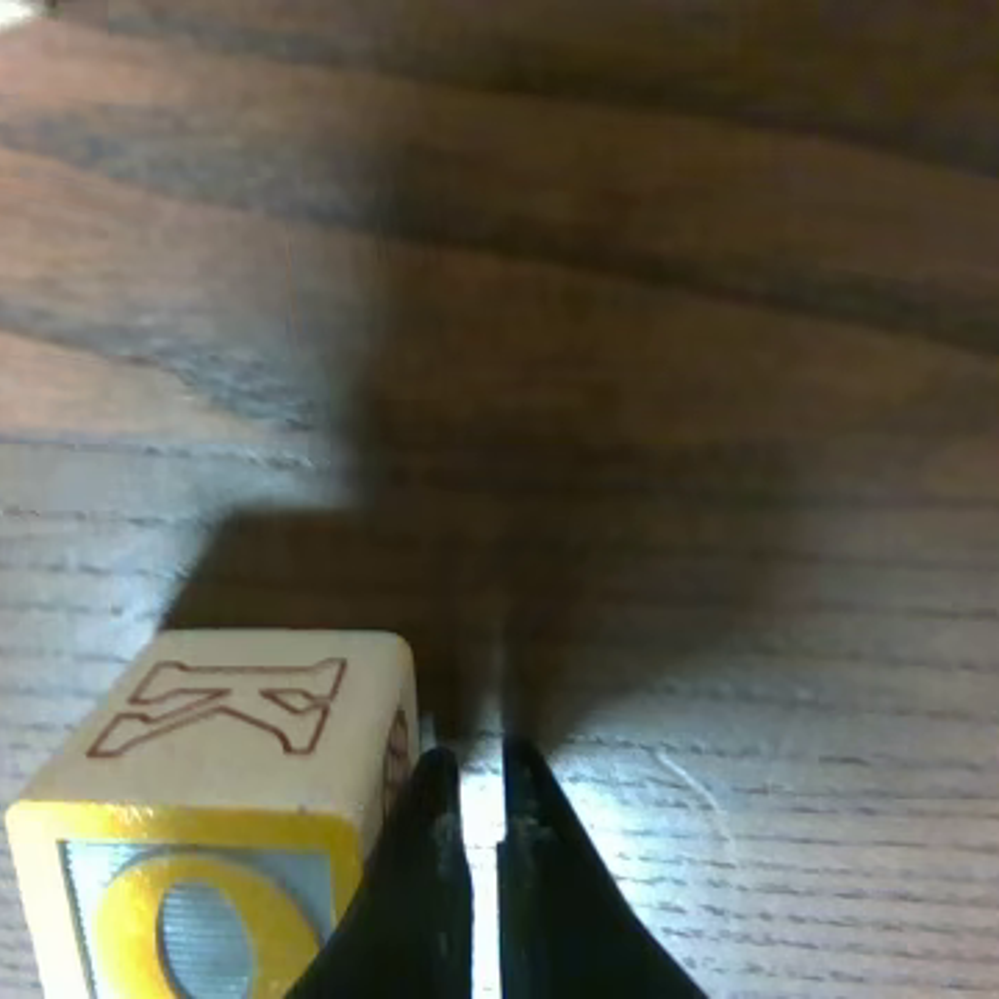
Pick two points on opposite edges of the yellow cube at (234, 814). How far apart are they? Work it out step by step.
Physical span: about 3.3 cm
Opposite edges: (9, 814), (384, 814)
Span in the image = 384 - 9 = 375 px
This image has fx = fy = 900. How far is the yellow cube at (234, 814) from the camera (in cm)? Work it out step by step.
Depth = focal length * physical span / span in the image = 900 * 3.3 / 375 = 7.9 cm
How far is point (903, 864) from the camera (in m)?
0.101
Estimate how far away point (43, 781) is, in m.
0.080
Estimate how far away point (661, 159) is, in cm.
8.1
